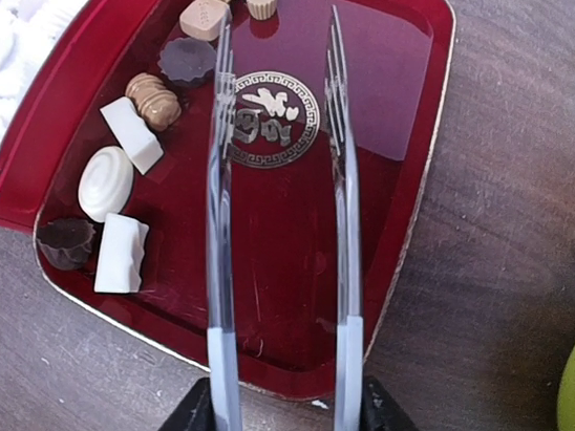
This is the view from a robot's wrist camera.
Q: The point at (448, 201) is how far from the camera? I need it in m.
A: roughly 0.170 metres
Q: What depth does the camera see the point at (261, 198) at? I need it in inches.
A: roughly 6.6 inches
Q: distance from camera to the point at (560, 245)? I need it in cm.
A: roughly 16.6 centimetres
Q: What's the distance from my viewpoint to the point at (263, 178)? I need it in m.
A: roughly 0.170 metres
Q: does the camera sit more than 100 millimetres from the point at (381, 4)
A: yes
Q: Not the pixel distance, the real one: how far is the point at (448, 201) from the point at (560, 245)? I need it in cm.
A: roughly 8.1 centimetres
